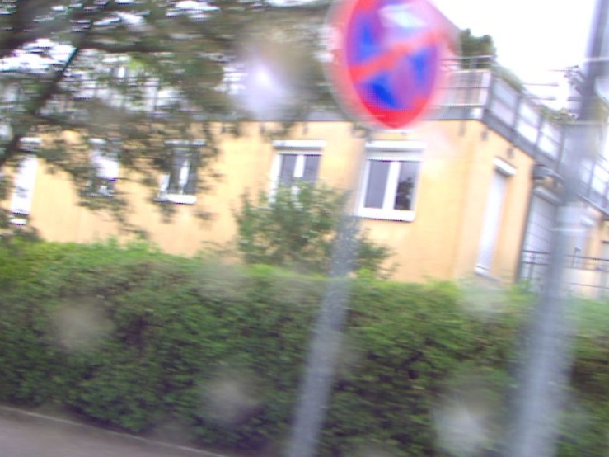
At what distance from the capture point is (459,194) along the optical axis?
15.2m

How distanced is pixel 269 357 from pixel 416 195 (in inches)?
285

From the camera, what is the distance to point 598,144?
2931 millimetres

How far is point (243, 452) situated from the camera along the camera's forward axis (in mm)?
9575

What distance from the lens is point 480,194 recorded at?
15.5 metres

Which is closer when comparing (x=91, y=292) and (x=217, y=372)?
(x=217, y=372)

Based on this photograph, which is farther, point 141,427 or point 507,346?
point 141,427

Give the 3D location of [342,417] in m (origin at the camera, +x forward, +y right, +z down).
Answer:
(8.89, 0.41, 2.02)

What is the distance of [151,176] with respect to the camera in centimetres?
613

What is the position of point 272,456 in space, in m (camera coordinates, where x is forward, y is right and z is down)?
(9.46, -0.39, 2.61)

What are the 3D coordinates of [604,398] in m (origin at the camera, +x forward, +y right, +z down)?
(8.43, 3.10, 1.70)

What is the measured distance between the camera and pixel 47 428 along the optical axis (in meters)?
10.1

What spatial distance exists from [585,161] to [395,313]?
20.2 feet

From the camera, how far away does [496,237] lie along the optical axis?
16714 mm

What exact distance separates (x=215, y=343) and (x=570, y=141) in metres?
7.09

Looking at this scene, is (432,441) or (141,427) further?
(141,427)

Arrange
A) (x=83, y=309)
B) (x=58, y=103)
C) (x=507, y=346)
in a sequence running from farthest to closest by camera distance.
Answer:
1. (x=83, y=309)
2. (x=507, y=346)
3. (x=58, y=103)

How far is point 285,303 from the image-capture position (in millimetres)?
9407

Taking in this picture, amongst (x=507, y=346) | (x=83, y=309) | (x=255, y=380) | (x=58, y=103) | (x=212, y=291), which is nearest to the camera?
(x=58, y=103)

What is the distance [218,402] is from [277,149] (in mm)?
4696

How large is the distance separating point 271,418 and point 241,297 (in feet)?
4.78

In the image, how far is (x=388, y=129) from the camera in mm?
3377

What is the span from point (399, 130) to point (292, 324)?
6.01 m
